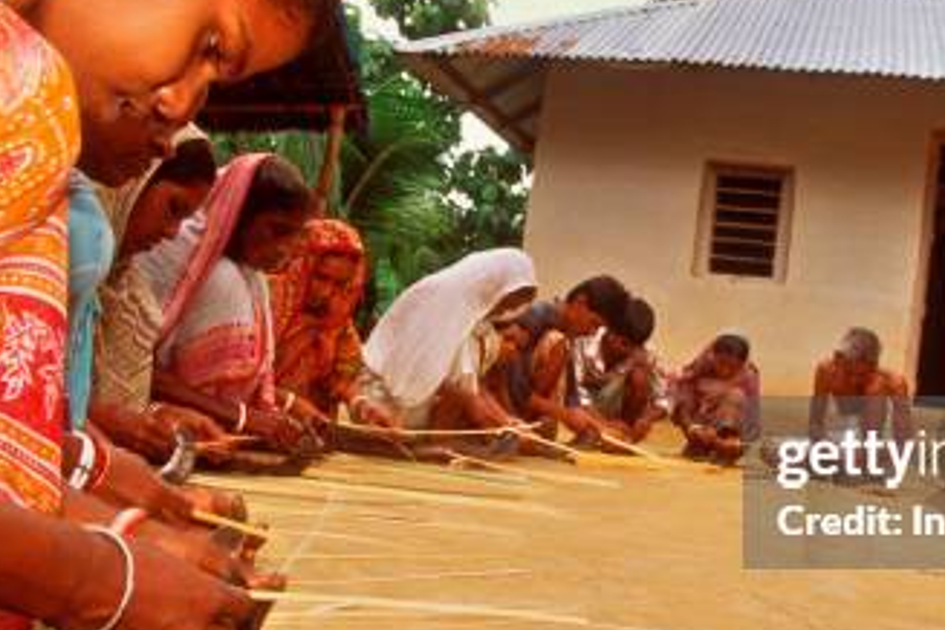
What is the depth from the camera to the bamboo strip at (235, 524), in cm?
165.9
